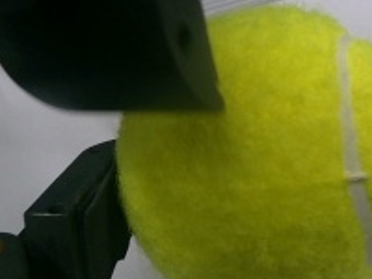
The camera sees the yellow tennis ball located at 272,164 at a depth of 5.1cm.
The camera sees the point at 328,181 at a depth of 5.0cm.
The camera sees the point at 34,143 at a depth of 21.2cm.
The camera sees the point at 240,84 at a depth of 5.1cm.
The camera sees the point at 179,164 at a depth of 5.6cm.
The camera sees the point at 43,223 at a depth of 6.5cm.
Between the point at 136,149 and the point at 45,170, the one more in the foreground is the point at 136,149.
